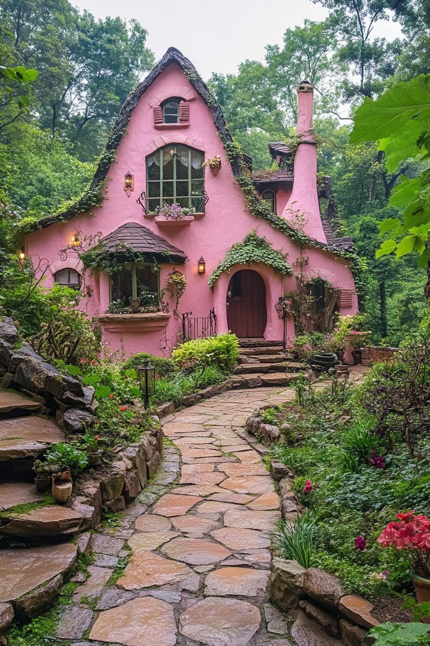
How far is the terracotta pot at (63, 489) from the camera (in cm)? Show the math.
Opposite edges: (62, 471), (62, 504)
Actual size ≈ 23.5 cm
Size in pixels = 504 - 471 = 33 px
Focal length ≈ 450 px
Distance = focal length * actual size / size in pixels = 450 * 23.5 / 33 = 320.5 cm
